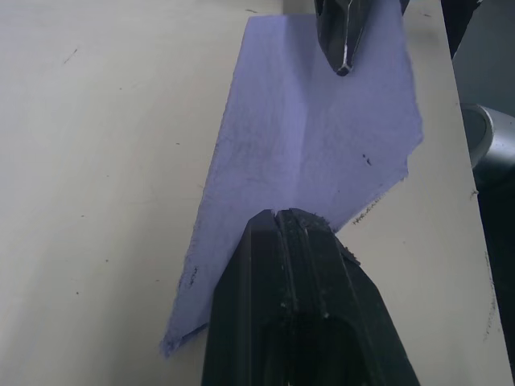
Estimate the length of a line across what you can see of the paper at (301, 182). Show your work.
Real span ≈ 5.5 cm
Endpoints: (213, 159), (371, 201)
Span in the image = √((371 - 213)² + (201 - 159)²) = 163 px
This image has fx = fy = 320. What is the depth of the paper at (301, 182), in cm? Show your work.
Depth = focal length · real span / span in the image = 320 · 5.5 / 163 = 10.8 cm
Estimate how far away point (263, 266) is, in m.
0.063
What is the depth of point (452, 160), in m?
0.113
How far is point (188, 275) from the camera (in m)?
0.093
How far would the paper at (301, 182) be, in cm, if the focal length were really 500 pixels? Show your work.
Depth = focal length · real span / span in the image = 500 · 5.5 / 163 = 16.9 cm
